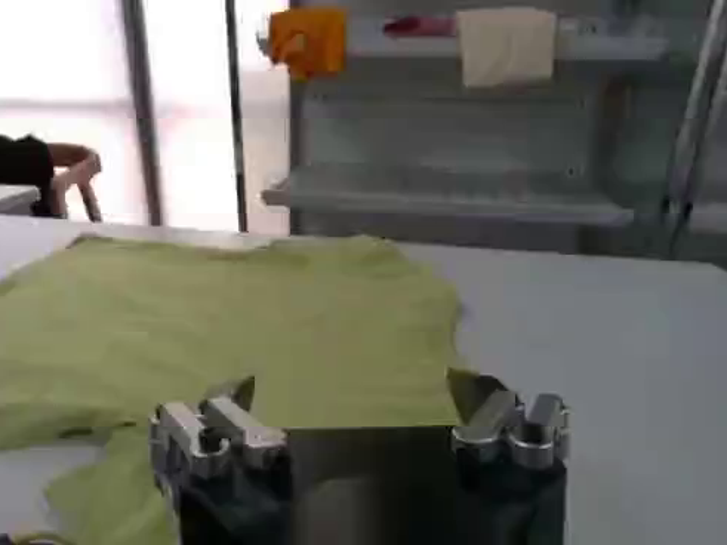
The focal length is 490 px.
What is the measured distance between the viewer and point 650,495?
0.942ft

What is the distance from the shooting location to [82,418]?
320 mm

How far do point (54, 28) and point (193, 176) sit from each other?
765 millimetres

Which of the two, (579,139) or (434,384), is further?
(579,139)

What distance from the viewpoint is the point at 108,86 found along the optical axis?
190.2 cm

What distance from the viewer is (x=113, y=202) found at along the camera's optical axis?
2.083m

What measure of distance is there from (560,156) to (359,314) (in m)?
1.230

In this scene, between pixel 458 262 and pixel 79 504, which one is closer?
pixel 79 504

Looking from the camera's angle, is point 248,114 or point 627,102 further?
point 627,102

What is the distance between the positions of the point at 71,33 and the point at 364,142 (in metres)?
1.271

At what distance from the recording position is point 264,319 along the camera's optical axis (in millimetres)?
475

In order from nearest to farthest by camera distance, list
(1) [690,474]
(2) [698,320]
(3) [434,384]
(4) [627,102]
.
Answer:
(1) [690,474] < (3) [434,384] < (2) [698,320] < (4) [627,102]

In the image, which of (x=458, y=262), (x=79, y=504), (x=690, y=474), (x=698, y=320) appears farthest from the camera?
(x=458, y=262)

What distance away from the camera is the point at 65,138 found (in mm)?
2015

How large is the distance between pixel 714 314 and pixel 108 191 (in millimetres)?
2168

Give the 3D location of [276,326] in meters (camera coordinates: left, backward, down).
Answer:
(0.083, -0.462, 0.051)

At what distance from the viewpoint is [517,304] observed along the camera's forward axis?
1.738 ft

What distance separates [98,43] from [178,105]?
0.388m

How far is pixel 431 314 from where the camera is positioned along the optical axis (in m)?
0.493

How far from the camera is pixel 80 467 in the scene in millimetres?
281

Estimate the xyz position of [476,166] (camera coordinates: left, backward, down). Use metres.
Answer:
(-0.348, -1.549, -0.329)

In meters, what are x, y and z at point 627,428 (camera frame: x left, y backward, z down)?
(-0.182, -0.342, 0.108)

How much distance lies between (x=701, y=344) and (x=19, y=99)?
2.453 meters
